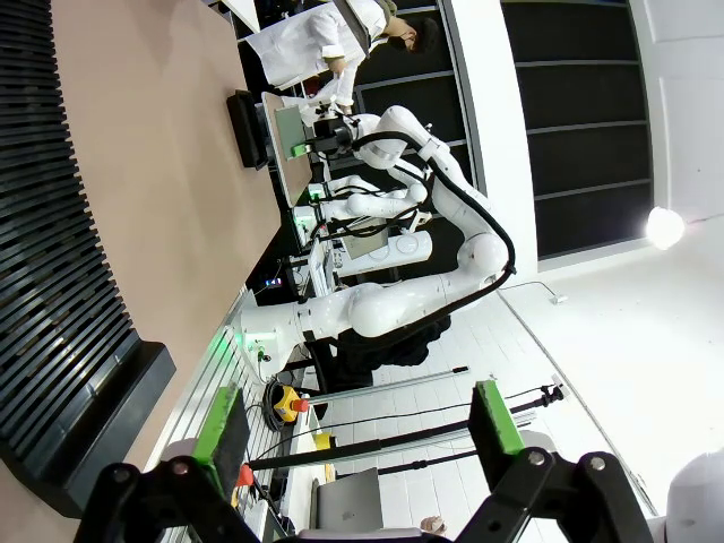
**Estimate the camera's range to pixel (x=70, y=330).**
It's 23.3 cm away.

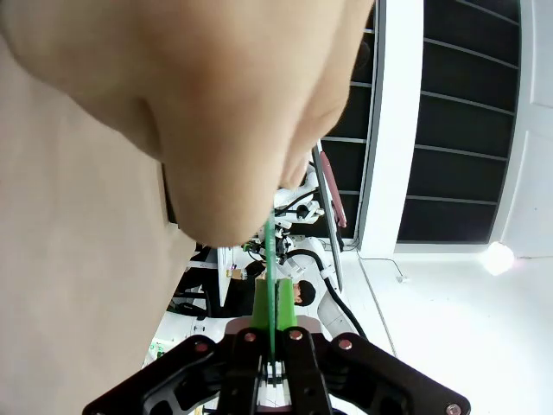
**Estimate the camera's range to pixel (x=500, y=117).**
It's 437.5 cm away.

